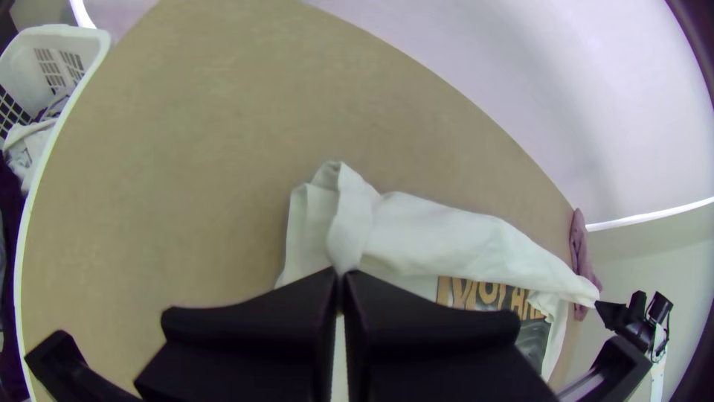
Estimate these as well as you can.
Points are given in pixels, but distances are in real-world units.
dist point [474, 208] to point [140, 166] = 36.4 centimeters
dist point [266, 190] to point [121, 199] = 12.8 centimeters
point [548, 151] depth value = 45.8 centimeters
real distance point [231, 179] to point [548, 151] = 66.0 centimeters
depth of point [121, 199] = 15.3 centimeters
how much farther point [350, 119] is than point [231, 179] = 5.3 centimeters
